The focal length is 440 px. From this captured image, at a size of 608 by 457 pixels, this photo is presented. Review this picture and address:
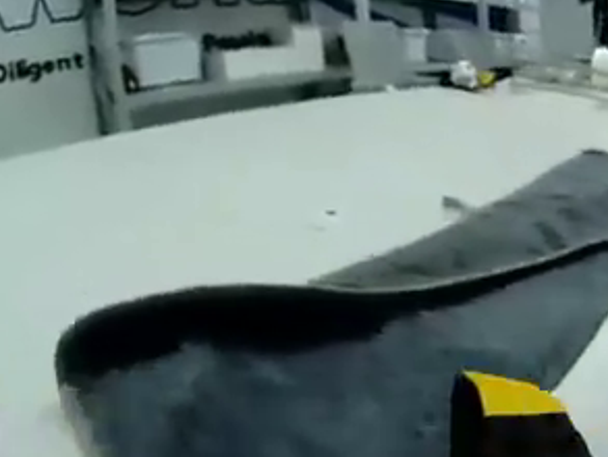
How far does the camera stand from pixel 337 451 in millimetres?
168

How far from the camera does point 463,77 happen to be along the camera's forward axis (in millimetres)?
1253

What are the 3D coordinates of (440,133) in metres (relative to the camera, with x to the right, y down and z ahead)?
(0.245, -0.159, 0.739)

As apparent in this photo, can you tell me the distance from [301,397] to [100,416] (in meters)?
0.093

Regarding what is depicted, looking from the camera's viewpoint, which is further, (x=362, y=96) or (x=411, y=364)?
(x=362, y=96)

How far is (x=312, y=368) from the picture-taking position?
0.704 ft

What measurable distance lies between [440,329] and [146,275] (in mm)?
219

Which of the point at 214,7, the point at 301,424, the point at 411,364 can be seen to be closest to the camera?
the point at 301,424

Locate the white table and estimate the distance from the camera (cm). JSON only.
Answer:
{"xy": [167, 212], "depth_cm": 44.5}

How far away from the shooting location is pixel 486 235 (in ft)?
1.128

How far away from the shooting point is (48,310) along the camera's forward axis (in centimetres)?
27.1

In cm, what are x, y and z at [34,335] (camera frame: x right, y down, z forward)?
(-17.2, 7.5, 24.4)

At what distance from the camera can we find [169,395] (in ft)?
0.614

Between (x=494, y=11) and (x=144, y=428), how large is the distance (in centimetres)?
506.9

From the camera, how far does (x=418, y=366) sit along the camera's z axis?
0.711 ft

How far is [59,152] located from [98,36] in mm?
1712

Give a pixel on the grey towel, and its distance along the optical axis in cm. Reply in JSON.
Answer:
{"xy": [353, 379], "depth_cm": 20.9}

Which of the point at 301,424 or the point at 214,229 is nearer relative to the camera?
the point at 301,424

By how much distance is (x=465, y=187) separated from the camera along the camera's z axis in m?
0.483
